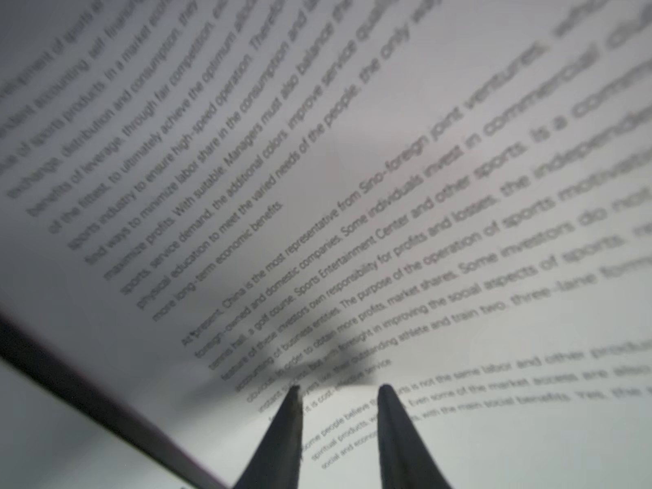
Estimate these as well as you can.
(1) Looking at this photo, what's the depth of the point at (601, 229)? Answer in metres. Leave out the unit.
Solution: 0.060
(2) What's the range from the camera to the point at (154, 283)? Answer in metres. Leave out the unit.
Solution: 0.091
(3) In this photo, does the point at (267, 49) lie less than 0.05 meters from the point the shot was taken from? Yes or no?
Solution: no
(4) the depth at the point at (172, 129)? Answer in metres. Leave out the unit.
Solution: 0.078
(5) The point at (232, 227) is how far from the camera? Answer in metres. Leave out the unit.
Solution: 0.085
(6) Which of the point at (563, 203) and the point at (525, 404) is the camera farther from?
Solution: point at (525, 404)
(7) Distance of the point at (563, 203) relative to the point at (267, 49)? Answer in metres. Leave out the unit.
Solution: 0.078
